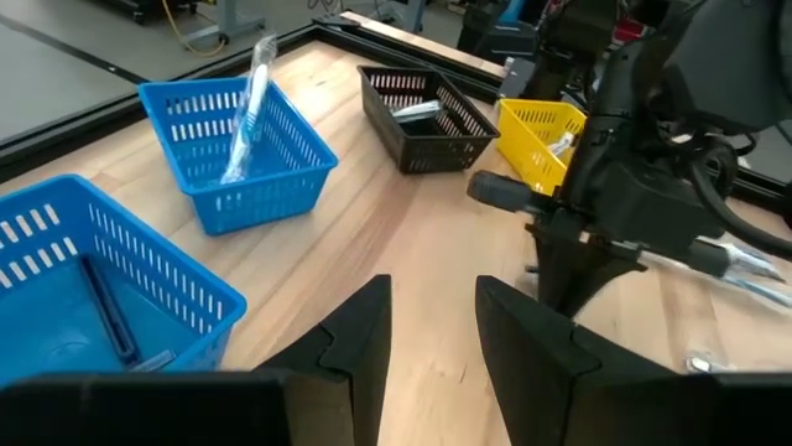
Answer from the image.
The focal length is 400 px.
Relative position in the image: is the blue bin @ (191, 107) right or left of the black bin @ (438, 144)? Answer in JSON. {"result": "left"}
In this image, which way should the gripper move vertically to get closer to the blue bin @ (191, 107)? Answer up or down. Answer in JSON. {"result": "up"}
Moving 20 inches along the pointing direction, do the gripper's fingertips overshoot the black bin @ (438, 144)? Answer in JSON. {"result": true}
